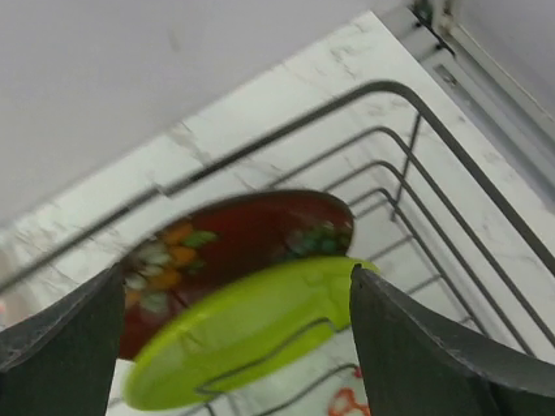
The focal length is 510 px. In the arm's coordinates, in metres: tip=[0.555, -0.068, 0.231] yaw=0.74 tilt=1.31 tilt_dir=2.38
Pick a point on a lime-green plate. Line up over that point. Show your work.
Lime-green plate: at (269, 317)
Going straight down, the gripper lands at: (319, 375)
Offset right in the picture: about -0.011 m
Offset up in the picture: about 0.014 m
Picture right, in the arm's axes = (cos(yaw), sin(yaw)) = (cos(0.74), sin(0.74)) = (0.738, 0.674)
Picture up, in the arm's axes = (-sin(yaw), cos(yaw)) = (-0.674, 0.738)
Move = offset right * picture right + offset up * picture up = -0.011 * (0.738, 0.674) + 0.014 * (-0.674, 0.738) = (-0.018, 0.003) m
Target = tip + move = (0.555, -0.068) + (-0.018, 0.003) = (0.537, -0.065) m
Length of the move = sqrt((-0.018)^2 + 0.003^2) = 0.018 m
Lined up before the move (within 0.02 m)? 0.018 < 0.02, so yes
